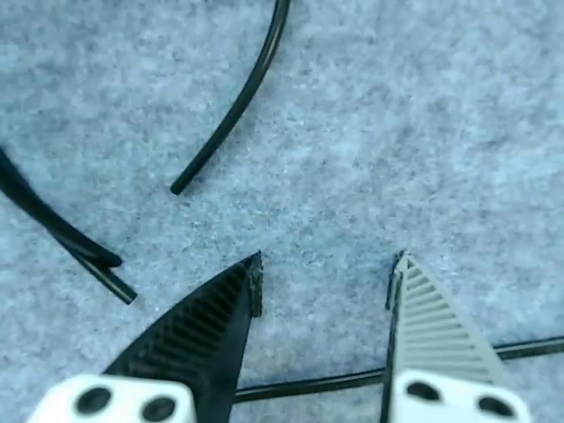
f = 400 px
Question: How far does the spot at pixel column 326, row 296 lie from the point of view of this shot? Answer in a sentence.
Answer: Measured from the camera, the spot at pixel column 326, row 296 is 12.1 centimetres away.

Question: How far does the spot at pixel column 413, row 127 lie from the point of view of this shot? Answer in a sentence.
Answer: Measured from the camera, the spot at pixel column 413, row 127 is 10.2 centimetres away.

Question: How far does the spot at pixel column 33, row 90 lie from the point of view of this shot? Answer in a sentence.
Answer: Measured from the camera, the spot at pixel column 33, row 90 is 10.2 centimetres away.

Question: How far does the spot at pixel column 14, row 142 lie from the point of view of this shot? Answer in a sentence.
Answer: Measured from the camera, the spot at pixel column 14, row 142 is 10.7 centimetres away.

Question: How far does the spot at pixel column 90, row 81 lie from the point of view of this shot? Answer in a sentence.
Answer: Measured from the camera, the spot at pixel column 90, row 81 is 10.0 centimetres away.

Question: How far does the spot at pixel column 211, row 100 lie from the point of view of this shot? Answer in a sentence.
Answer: Measured from the camera, the spot at pixel column 211, row 100 is 10.1 centimetres away.

